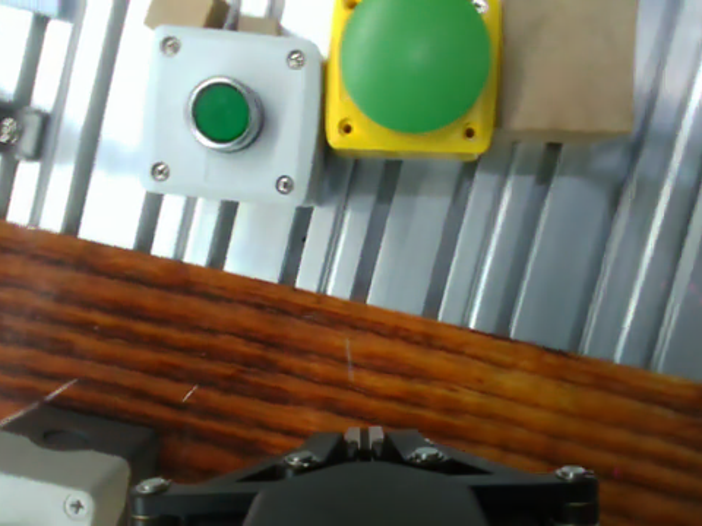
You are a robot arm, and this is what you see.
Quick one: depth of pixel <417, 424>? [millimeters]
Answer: 355mm
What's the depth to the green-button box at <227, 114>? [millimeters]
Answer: 265mm
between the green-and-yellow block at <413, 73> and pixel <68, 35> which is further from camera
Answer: pixel <68, 35>
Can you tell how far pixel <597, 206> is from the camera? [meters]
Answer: 0.342m
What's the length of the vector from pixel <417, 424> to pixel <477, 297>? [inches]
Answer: 3.0in
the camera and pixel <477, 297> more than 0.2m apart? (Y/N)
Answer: Y
